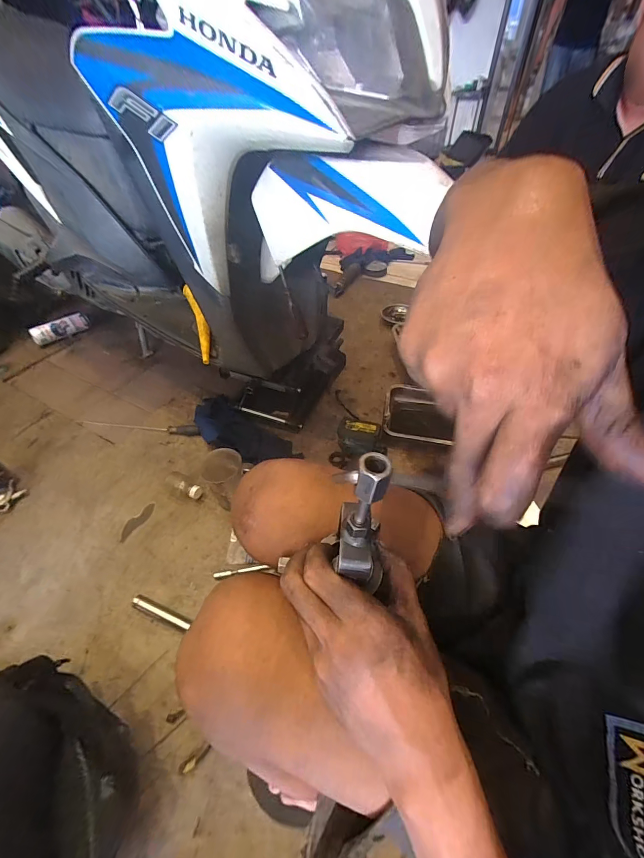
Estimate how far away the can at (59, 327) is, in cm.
142.7
